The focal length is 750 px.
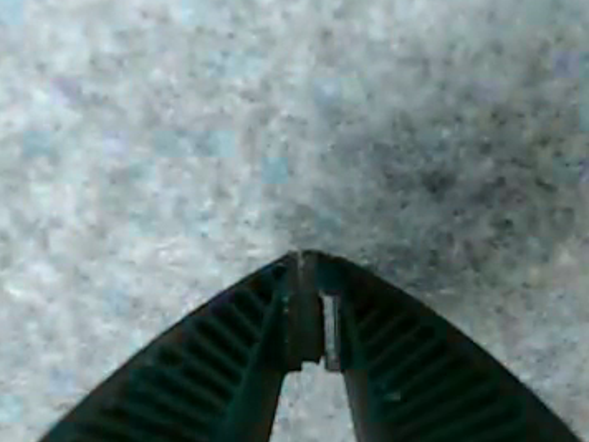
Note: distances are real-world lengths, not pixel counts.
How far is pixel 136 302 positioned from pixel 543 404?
2.50 inches

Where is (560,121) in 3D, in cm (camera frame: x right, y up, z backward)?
(3.7, 1.4, -10.1)

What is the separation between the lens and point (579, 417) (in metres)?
0.13

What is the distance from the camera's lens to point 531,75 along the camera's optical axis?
0.10m

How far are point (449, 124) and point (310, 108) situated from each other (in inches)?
0.76

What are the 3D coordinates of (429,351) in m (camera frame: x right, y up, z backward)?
(0.018, -0.017, -0.101)

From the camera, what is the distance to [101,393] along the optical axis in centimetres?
9.8

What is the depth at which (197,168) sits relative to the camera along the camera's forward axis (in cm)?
10.7

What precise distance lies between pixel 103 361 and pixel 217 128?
49 mm

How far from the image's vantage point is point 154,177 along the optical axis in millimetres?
109

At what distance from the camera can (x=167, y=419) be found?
0.09 m

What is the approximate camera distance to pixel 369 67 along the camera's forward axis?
0.320 ft

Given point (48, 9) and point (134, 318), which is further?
point (134, 318)

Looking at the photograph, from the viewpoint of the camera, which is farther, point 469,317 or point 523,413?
point 469,317

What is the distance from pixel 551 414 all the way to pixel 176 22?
2.62 inches

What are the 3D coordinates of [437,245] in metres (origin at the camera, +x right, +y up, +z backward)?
(0.022, -0.004, -0.113)

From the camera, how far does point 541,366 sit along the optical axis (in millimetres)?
125

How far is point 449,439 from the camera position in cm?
8.8

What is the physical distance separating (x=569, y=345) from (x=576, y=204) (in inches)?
1.06
